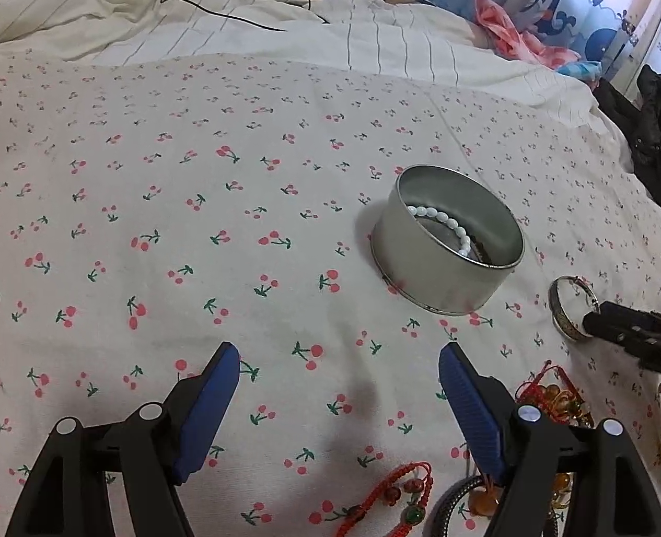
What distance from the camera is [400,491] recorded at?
0.410 ft

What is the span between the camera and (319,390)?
0.15m

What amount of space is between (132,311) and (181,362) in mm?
40

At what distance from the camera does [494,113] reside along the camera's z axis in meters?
0.41

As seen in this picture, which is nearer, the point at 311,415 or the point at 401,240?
the point at 311,415

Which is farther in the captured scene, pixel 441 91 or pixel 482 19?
pixel 482 19

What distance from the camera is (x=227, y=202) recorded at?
20.2 centimetres

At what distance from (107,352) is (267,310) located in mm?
92

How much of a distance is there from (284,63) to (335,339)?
389 millimetres

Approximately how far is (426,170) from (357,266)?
0.09 m

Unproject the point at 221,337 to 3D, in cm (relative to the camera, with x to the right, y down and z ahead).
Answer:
(-5.5, 3.5, 15.3)

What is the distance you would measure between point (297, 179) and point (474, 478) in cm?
23.1

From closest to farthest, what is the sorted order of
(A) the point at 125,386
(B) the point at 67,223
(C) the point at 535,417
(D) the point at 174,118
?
1. (C) the point at 535,417
2. (A) the point at 125,386
3. (B) the point at 67,223
4. (D) the point at 174,118

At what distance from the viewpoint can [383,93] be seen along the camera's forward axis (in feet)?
1.18

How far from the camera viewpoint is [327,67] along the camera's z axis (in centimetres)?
40.2

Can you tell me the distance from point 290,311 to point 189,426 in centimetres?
10.1

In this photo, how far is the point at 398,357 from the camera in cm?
16.8

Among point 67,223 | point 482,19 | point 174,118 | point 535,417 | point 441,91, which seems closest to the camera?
point 535,417

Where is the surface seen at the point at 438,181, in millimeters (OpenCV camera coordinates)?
(83, -67, 232)

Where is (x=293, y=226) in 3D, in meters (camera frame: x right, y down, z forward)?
(-0.023, -0.027, 0.205)

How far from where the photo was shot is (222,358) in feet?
0.34

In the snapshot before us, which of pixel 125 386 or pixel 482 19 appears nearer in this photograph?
pixel 125 386

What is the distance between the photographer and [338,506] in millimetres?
117
